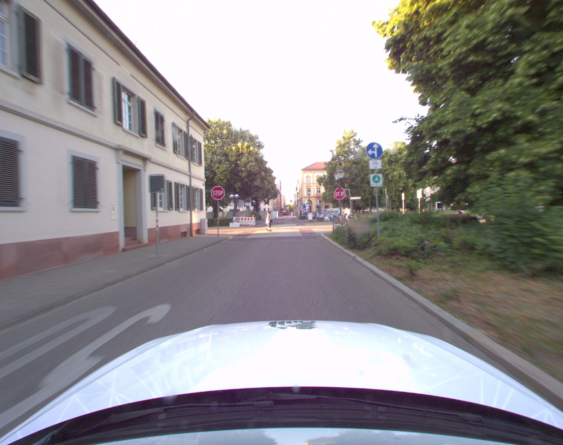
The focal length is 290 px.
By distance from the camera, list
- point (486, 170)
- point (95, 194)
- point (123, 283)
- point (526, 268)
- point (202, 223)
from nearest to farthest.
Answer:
point (526, 268)
point (123, 283)
point (486, 170)
point (95, 194)
point (202, 223)

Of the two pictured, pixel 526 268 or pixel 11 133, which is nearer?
pixel 526 268

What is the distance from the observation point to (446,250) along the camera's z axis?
7.91 m

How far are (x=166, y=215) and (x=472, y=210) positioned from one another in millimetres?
13987

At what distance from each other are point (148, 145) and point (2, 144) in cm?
727

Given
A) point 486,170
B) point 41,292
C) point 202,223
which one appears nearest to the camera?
point 41,292

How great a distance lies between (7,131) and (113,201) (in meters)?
4.37

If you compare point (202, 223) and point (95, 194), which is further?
point (202, 223)

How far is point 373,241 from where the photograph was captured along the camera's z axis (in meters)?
9.33

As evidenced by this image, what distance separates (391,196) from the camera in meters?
38.6

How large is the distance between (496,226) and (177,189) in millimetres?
15697

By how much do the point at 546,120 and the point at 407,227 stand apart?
492cm

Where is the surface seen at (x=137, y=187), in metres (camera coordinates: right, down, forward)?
(-6.54, -1.60, 13.31)

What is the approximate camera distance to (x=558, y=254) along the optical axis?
203 inches

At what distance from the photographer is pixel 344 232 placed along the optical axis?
1278cm

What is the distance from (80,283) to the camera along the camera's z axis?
22.4 ft

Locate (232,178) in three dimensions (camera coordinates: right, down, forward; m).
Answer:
(-6.23, -5.66, 37.31)

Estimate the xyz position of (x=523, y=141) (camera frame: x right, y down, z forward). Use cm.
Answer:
(676, -223, 782)

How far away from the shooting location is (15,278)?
23.4 ft

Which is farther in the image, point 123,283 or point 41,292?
point 123,283

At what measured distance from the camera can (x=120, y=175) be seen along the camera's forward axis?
1160 cm

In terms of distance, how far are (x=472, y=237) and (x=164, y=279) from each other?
8.00 m

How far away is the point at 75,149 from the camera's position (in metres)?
9.29
